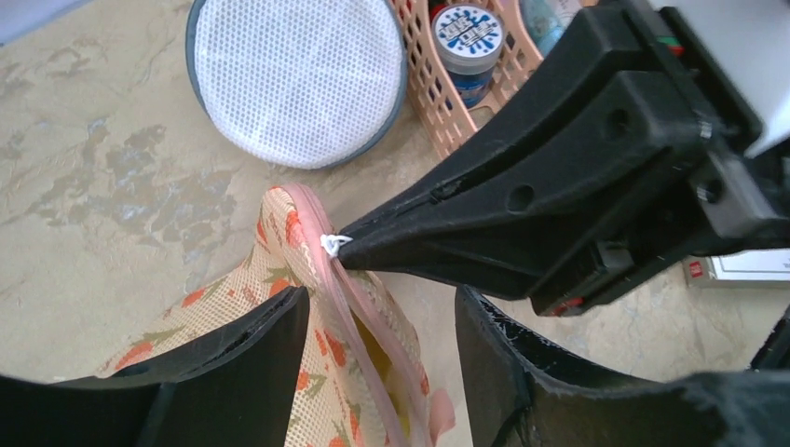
Give me the depth of the laundry bag at (352, 344). Report lengths in mm. No need to be exact. 155mm
Must the jaws be moved left so they line up with the laundry bag at (352, 344)? Yes or no? Yes
